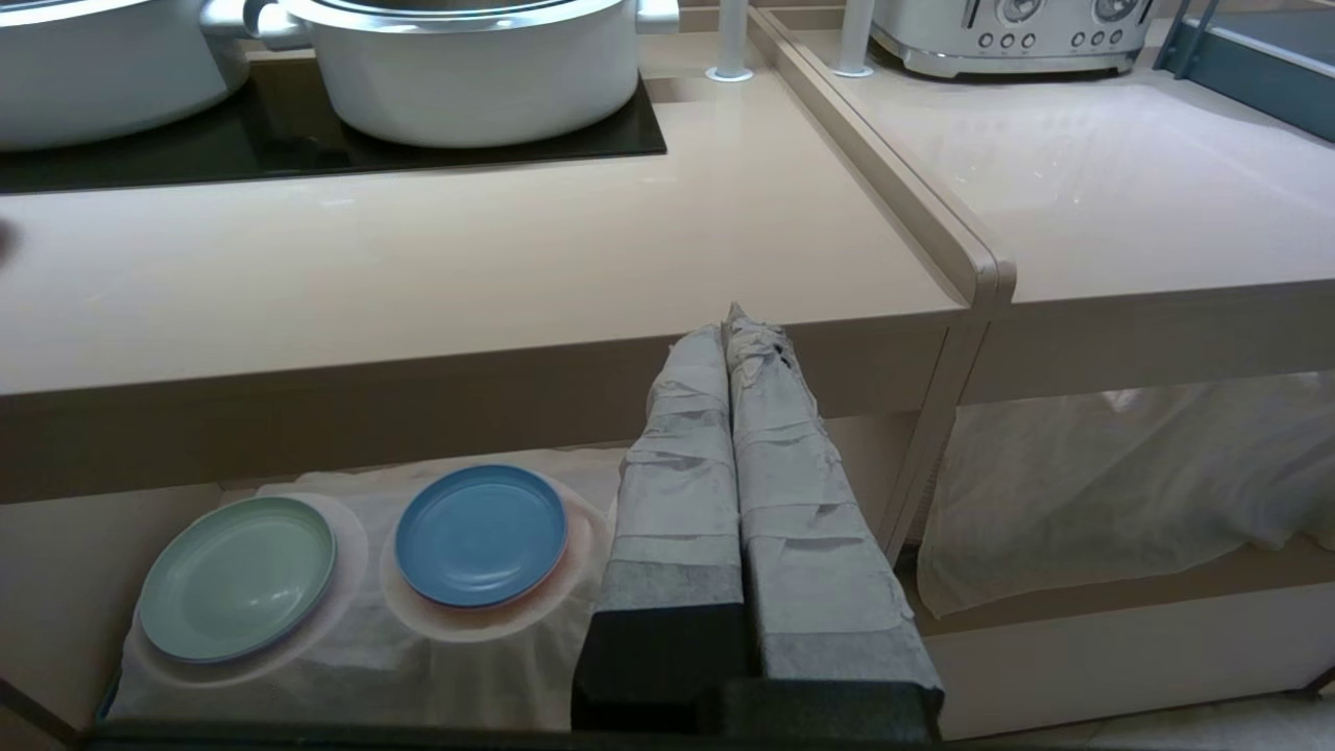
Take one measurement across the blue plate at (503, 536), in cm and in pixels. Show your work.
True span ≈ 19.1 cm
Endpoints: (396, 536), (565, 536)
Apparent span = 565 - 396 = 169 px
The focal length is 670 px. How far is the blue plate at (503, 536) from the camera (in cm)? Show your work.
Distance from the camera = focal length * true span / apparent span = 670 * 19.1 / 169 = 75.7 cm
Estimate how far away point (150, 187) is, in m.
0.569
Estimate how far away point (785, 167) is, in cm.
58.7
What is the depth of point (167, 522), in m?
0.760
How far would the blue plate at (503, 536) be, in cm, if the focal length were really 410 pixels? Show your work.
Distance from the camera = focal length * true span / apparent span = 410 * 19.1 / 169 = 46.3 cm
